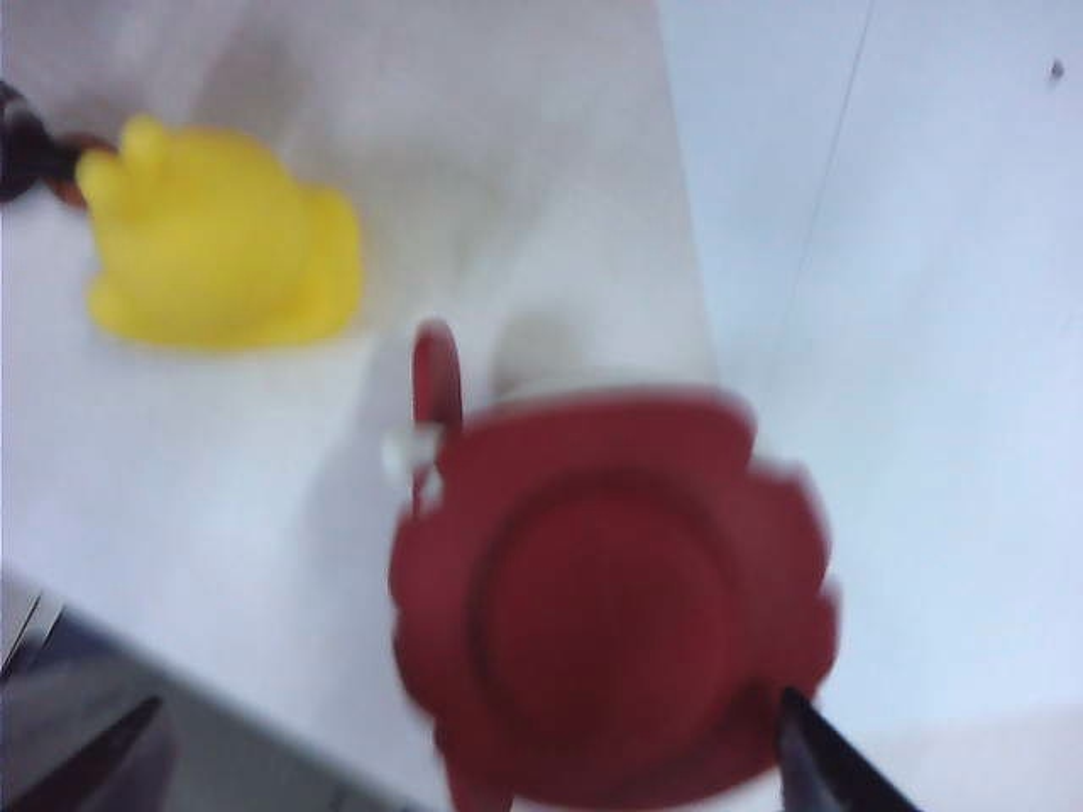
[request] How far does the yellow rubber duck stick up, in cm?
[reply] about 5.9 cm
